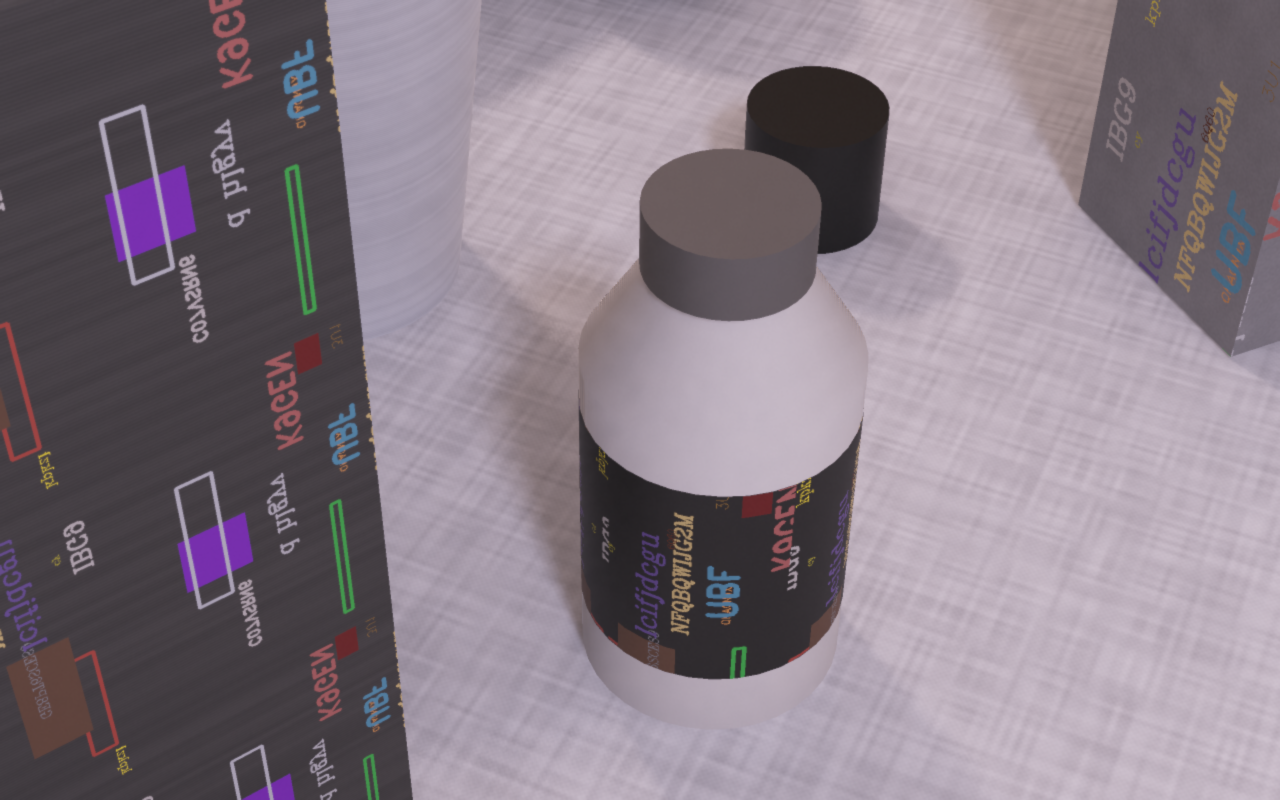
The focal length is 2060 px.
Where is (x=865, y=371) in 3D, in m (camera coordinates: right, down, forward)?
(0.039, -0.005, 0.357)

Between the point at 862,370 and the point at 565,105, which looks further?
the point at 565,105

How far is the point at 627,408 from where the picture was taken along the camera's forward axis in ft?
1.139

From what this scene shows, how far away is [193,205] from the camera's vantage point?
0.262m

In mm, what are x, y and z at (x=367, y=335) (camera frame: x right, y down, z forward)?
(-63, -15, 474)

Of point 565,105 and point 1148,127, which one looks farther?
point 565,105

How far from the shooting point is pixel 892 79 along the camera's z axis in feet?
1.821

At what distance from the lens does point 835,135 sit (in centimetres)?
48.1

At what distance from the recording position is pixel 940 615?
16.33 inches

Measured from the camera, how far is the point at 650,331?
344mm

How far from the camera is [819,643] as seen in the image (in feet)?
1.282

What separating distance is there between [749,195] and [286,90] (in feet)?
0.334

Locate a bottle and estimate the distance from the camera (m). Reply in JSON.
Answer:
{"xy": [718, 449], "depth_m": 0.343}

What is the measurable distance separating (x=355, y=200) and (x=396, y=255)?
0.072 feet

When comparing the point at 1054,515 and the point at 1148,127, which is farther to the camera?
the point at 1148,127

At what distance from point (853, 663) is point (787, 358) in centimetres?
8.8

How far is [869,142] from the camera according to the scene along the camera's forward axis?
1.581ft

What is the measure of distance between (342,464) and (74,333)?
0.056 m
